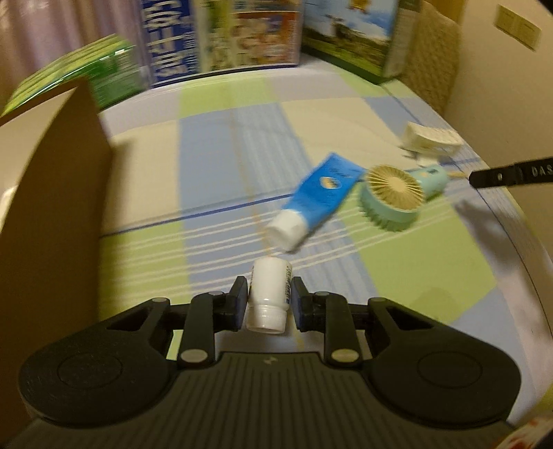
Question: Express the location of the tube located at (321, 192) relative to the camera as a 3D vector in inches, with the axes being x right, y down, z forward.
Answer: [1.8, -1.0, 9.5]

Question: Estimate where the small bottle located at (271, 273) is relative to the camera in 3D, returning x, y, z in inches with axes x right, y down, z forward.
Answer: [0.0, 1.3, 6.1]

